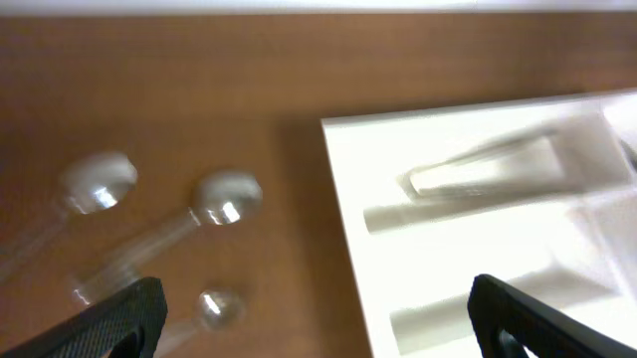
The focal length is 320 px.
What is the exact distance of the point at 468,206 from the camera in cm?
36.3

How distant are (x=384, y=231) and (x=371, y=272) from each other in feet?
0.250

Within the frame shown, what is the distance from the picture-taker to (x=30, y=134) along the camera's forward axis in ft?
1.033

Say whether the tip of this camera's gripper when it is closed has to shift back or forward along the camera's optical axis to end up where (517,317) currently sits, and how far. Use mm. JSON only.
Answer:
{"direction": "back", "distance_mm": 21}

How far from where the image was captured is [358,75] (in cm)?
40.4

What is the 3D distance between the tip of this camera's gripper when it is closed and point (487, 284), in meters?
0.047

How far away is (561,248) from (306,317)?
0.295 m

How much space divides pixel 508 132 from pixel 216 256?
0.359m

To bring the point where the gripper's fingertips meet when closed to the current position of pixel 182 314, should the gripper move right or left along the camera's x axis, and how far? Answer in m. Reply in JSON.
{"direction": "left", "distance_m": 0.119}

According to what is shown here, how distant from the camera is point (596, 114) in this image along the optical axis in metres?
0.386

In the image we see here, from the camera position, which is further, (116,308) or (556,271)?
(556,271)

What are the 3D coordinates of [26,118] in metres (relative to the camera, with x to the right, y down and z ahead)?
(-0.293, -0.061, 0.319)

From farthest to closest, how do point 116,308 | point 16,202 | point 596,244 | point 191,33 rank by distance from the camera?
point 191,33 > point 596,244 > point 16,202 > point 116,308

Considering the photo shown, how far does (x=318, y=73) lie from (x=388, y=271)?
0.804 ft

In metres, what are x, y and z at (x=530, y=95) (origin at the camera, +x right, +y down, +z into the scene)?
(0.288, -0.115, 0.439)

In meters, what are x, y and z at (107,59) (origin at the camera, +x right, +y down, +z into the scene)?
(-0.236, -0.135, 0.357)

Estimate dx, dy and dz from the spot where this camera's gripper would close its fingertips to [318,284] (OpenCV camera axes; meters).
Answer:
(-0.001, 0.067, 0.214)

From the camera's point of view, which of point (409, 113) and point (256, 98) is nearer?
point (256, 98)

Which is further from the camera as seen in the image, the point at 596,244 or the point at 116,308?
the point at 596,244

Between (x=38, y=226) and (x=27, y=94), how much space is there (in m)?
0.143

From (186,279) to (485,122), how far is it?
1.146 feet

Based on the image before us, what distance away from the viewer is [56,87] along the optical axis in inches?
13.22

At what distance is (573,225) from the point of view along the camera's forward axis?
351mm

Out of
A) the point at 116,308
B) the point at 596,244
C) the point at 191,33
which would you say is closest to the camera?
the point at 116,308

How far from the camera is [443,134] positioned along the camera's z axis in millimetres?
363

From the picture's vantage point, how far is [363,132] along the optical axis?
0.324 metres

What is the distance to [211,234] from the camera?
1.016ft
